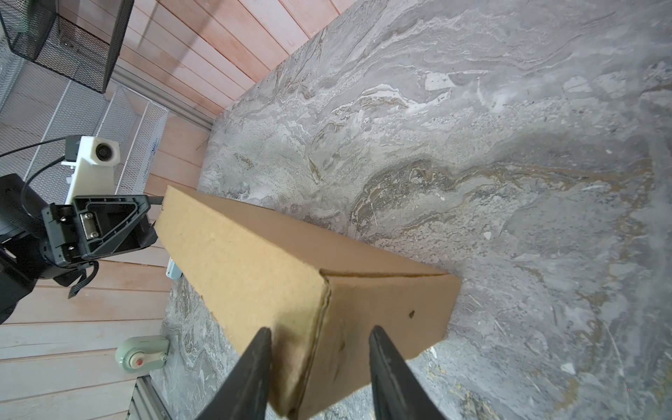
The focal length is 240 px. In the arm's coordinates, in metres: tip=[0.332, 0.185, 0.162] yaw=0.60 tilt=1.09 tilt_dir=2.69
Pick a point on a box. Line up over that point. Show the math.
Box: pixel (254, 261)
Where the gripper would land: (316, 339)
Offset right in the image ≈ -0.031 m
Offset up in the image ≈ 0.031 m
Image right, in the arm's axes = (cos(yaw), sin(yaw)) = (cos(0.60), sin(0.60)) = (0.825, 0.565)
Image up, in the arm's axes = (-sin(yaw), cos(yaw)) = (-0.565, 0.825)
Move = offset right * image right + offset up * image up = -0.031 * (0.825, 0.565) + 0.031 * (-0.565, 0.825) = (-0.043, 0.008) m
Target = tip + move = (0.332, 0.185) + (-0.043, 0.008) = (0.289, 0.193) m
Length of the move = sqrt((-0.043)^2 + 0.008^2) = 0.044 m
Lined up before the move (within 0.02 m)? 0.044 >= 0.02, so no
